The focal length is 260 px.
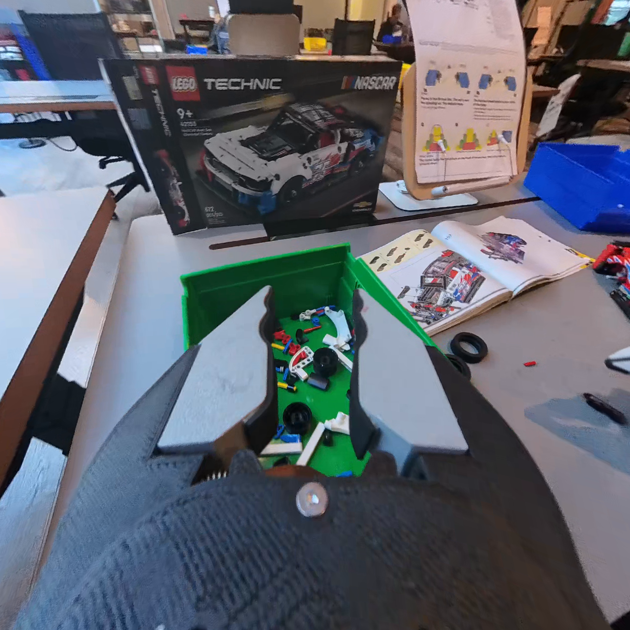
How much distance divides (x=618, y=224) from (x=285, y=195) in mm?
711

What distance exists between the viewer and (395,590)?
4.0 centimetres

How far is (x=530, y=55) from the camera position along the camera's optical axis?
13.976 ft

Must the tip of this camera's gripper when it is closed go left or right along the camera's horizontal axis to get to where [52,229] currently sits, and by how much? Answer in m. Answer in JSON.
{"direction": "left", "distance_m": 0.409}

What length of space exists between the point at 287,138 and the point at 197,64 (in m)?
0.161

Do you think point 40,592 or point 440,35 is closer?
point 40,592

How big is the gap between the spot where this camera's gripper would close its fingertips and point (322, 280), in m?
0.220

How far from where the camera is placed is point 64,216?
44.3 cm

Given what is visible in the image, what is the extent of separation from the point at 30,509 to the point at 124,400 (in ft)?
3.110

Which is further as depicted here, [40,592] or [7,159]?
[7,159]

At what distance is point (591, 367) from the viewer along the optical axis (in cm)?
34.5

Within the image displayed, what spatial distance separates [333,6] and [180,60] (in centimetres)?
623.0

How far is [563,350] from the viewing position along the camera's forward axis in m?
0.364

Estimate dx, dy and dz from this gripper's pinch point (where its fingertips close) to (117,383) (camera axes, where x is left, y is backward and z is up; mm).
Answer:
(236, -165, -97)

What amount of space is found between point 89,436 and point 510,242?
2.461 ft

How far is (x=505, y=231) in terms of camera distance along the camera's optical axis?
58.0 cm

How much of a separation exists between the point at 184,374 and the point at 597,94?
13.903ft

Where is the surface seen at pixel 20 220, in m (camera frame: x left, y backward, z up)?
(0.483, -0.433, 0.156)

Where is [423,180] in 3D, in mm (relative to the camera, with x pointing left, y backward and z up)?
(-219, -535, 272)

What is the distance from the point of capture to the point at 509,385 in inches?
12.86

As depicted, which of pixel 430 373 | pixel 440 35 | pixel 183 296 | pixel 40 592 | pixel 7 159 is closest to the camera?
pixel 40 592

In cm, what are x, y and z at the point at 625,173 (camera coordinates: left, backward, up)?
(-79.3, -67.5, 36.2)

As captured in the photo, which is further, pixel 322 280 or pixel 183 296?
pixel 322 280

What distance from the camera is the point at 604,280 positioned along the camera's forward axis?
0.471m

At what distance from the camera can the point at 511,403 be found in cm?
31.1

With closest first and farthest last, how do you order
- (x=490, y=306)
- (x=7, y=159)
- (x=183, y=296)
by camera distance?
(x=183, y=296), (x=490, y=306), (x=7, y=159)

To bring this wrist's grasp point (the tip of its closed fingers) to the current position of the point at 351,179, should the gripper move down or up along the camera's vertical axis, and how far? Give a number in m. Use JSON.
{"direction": "up", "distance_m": 0.271}
